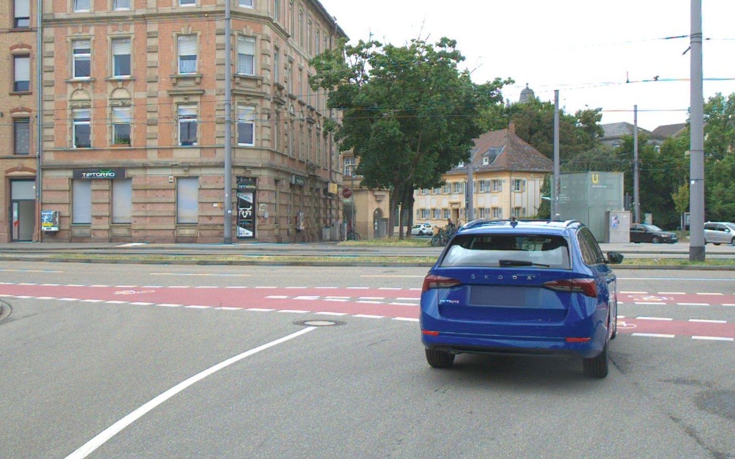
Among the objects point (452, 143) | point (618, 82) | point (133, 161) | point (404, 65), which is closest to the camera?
point (618, 82)

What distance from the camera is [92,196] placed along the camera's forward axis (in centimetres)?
4407

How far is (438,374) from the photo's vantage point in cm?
775

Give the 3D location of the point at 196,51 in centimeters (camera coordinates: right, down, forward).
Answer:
(-902, -895, 4288)

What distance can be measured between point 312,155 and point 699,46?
35345 mm

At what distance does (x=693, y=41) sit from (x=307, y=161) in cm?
3366

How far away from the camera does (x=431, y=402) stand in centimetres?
684

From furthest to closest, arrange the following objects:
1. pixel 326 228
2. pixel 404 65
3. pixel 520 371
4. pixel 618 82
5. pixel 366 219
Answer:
pixel 366 219 → pixel 326 228 → pixel 404 65 → pixel 618 82 → pixel 520 371

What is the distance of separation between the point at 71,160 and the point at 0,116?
4866mm

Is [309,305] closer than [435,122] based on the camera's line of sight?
Yes

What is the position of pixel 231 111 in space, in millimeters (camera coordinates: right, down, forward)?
(-7126, -5908, 42700)

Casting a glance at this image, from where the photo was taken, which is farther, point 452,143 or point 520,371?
point 452,143

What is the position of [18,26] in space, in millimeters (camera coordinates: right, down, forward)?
(-19377, -10740, 44859)

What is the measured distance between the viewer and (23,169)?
44317 millimetres

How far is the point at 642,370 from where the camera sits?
827 centimetres

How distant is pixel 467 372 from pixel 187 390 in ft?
8.68

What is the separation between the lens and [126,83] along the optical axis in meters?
43.5

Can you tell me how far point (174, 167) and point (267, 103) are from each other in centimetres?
595

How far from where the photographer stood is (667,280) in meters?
18.1

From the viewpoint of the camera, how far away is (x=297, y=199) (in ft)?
170

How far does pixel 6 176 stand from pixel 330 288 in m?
33.5

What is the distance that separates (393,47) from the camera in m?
41.8

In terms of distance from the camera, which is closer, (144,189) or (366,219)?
(144,189)
